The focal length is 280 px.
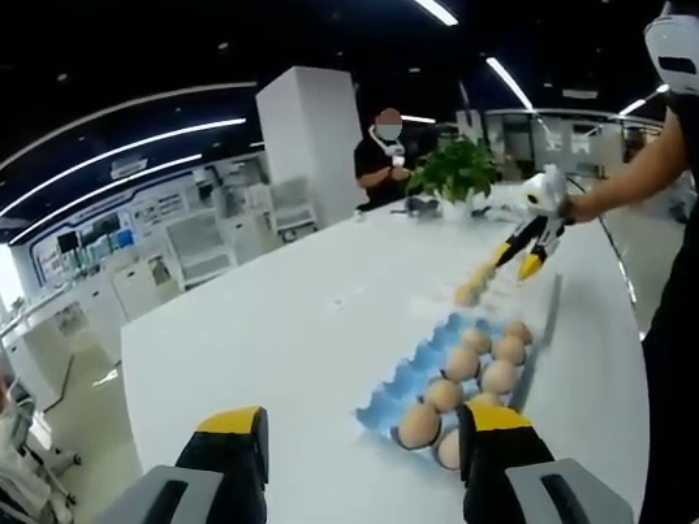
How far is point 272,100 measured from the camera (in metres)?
3.358

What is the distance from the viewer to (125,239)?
2.245 meters

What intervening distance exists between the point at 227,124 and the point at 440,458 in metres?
5.809

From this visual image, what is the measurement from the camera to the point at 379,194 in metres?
1.832

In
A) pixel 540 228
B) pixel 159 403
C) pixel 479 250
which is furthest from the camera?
pixel 479 250

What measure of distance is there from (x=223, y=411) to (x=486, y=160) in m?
1.074

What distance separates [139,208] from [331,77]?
233.13 inches

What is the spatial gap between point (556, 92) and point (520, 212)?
5988 millimetres

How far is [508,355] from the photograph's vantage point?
278 mm

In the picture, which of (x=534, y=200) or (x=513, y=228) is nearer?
(x=534, y=200)

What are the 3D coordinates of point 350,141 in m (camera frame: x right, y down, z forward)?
(0.010, -1.657, 3.532)

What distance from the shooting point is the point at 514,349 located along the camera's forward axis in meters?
0.280

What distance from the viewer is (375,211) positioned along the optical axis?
4.796 ft

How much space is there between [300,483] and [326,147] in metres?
3.530

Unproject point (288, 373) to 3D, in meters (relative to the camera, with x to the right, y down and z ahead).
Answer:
(-0.096, 0.172, 0.398)

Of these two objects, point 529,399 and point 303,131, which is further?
point 303,131

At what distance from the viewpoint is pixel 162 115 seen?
324.4 centimetres

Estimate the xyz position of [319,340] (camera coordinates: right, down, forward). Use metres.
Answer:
(-0.053, 0.137, 0.471)

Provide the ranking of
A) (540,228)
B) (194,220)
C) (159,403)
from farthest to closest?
(194,220)
(540,228)
(159,403)

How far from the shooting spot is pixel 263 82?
3.414 m

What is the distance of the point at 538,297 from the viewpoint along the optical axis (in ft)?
1.306

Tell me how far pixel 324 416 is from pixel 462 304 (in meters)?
0.274

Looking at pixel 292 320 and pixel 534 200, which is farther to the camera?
pixel 292 320
